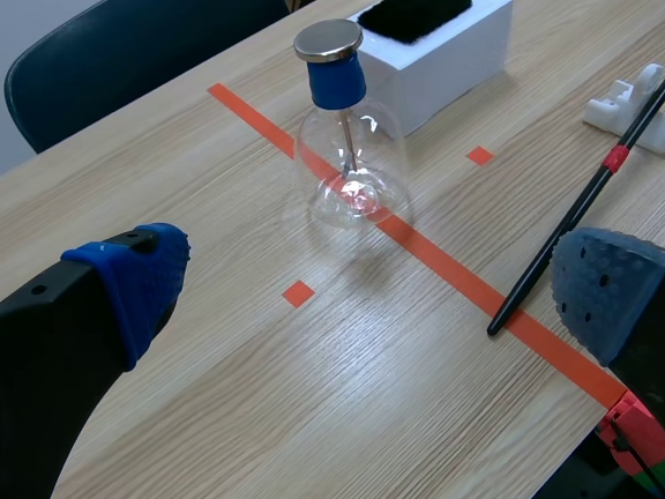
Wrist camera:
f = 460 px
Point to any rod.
(576, 213)
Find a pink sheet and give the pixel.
I don't see the pink sheet anywhere in the frame.
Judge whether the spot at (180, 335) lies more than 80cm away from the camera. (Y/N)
N
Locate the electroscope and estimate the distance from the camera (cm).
(346, 161), 36cm
